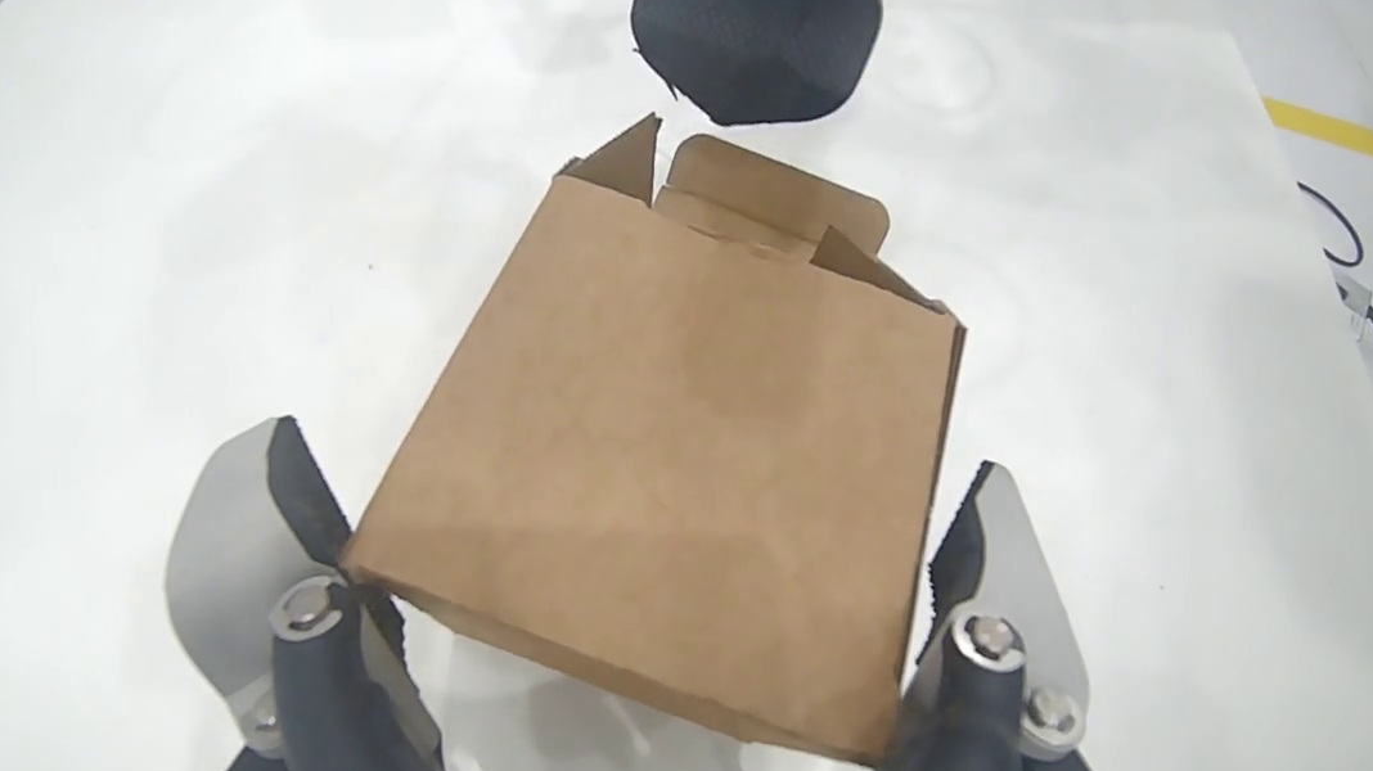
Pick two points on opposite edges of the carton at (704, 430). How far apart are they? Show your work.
Physical size ~ 8.3 cm
Edges: (463, 339), (927, 515)
Apparent size = sqrt((927 - 463)**2 + (515 - 339)**2) = 496 px
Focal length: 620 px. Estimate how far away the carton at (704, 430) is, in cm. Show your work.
Depth = focal length * physical size / apparent size = 620 * 8.3 / 496 = 10.4 cm
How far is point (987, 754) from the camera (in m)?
0.070
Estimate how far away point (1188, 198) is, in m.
0.262
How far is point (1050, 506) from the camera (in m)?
0.191
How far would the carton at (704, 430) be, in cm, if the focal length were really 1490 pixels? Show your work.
Depth = focal length * physical size / apparent size = 1490 * 8.3 / 496 = 24.9 cm
